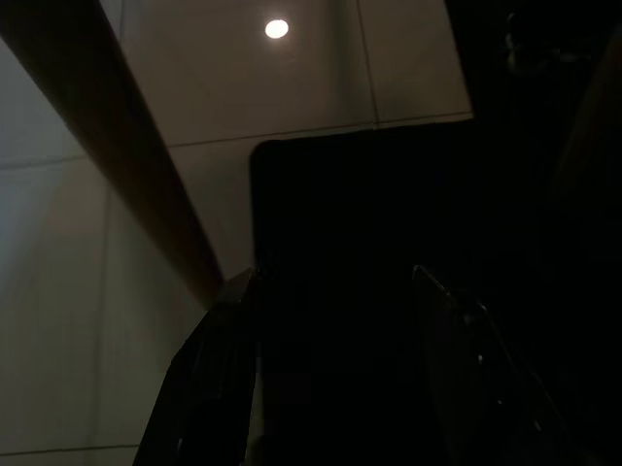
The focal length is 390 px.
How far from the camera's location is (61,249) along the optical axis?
2.829 feet

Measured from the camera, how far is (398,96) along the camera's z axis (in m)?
0.89

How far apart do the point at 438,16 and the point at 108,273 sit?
98.4cm

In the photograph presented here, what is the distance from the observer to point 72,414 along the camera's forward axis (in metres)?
0.76

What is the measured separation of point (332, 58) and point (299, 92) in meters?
0.12

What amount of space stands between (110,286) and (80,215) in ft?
0.64

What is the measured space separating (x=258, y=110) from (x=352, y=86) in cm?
22.9

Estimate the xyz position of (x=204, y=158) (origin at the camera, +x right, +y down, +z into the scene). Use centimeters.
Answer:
(-24.6, -17.3, 89.4)

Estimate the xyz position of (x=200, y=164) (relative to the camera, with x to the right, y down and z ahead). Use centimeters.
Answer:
(-25.4, -15.9, 89.1)

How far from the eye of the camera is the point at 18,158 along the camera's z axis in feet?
3.13

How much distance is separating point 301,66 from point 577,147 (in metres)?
0.62

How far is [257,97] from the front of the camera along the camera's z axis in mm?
927

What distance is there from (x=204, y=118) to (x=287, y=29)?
319mm

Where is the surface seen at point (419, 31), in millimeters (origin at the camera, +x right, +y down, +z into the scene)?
(265, -493, 936)

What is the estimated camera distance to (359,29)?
3.142ft

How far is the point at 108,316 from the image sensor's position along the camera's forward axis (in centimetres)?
80.9

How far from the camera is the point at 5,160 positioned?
958mm

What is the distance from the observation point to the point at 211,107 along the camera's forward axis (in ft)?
3.06
